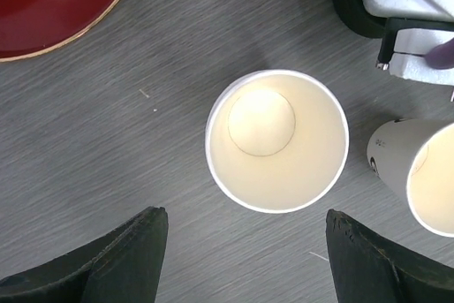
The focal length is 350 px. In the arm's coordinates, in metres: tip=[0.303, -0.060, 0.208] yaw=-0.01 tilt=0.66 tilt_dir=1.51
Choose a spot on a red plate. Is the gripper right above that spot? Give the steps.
Red plate: pixel (34, 5)
Where the gripper would land: (240, 154)
Error right in the image ≈ -0.174 m
Error up in the image ≈ 0.124 m
Image right, in the arm's axes = (cos(yaw), sin(yaw)) = (cos(-0.01), sin(-0.01)) = (1.000, -0.010)
Image up, in the arm's axes = (-sin(yaw), cos(yaw)) = (0.010, 1.000)
Move = error right · image right + error up · image up = -0.174 · (1.000, -0.010) + 0.124 · (0.010, 1.000) = (-0.173, 0.126) m
New position = tip + move = (0.303, -0.060) + (-0.173, 0.126) = (0.130, 0.066) m
Length of the move = √((-0.173)² + 0.126²) = 0.214 m
Lined up (within 0.02 m)? 0.214 ≥ 0.02, so no
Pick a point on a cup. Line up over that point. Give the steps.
Cup: pixel (276, 132)
Where the gripper would land: (240, 154)
Error right in the image ≈ 0.034 m
Error up in the image ≈ 0.015 m
Image right, in the arm's axes = (cos(yaw), sin(yaw)) = (cos(-0.01), sin(-0.01)) = (1.000, -0.010)
Image up, in the arm's axes = (-sin(yaw), cos(yaw)) = (0.010, 1.000)
Move = error right · image right + error up · image up = 0.034 · (1.000, -0.010) + 0.015 · (0.010, 1.000) = (0.034, 0.015) m
New position = tip + move = (0.303, -0.060) + (0.034, 0.015) = (0.337, -0.045) m
Length of the move = √(0.034² + 0.015²) = 0.037 m
Lined up before the move (within 0.02 m)? 0.037 ≥ 0.02, so no
